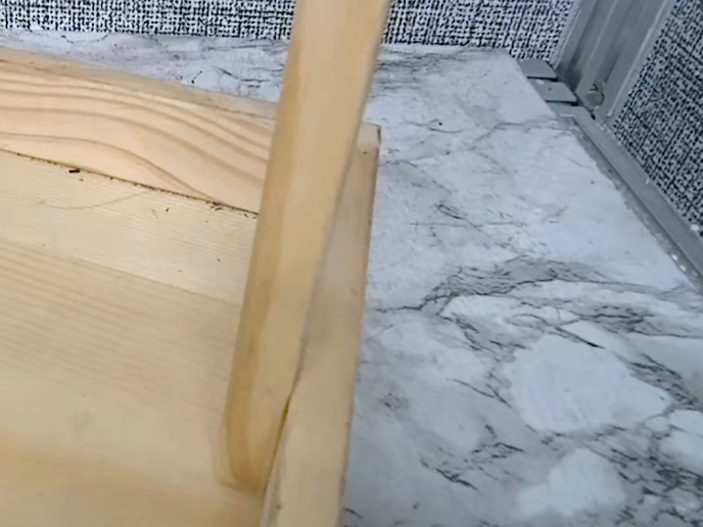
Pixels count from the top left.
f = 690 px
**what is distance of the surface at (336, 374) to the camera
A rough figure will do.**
19 cm or so.

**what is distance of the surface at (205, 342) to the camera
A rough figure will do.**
25 cm or so.

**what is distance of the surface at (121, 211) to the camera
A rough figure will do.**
29 cm or so.

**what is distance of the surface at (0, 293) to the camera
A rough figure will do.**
24 cm or so.

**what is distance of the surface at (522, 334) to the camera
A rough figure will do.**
30 cm or so.

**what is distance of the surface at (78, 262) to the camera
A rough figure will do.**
27 cm or so.

